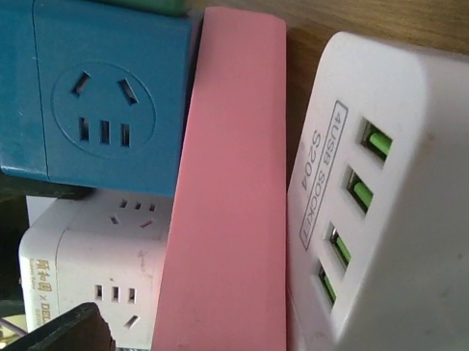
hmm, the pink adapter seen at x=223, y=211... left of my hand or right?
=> With respect to the fingers, the pink adapter seen at x=223, y=211 is located on the left.
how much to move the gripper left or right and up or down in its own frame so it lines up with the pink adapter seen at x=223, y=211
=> The in-plane displacement from the gripper axis to the pink adapter seen at x=223, y=211 amounts to 0.5in to the left and 1.0in up.
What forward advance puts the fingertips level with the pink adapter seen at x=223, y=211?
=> Ignoring sideways offset, the pink adapter seen at x=223, y=211 is ahead of the fingertips along the gripper's axis by 0.6in.
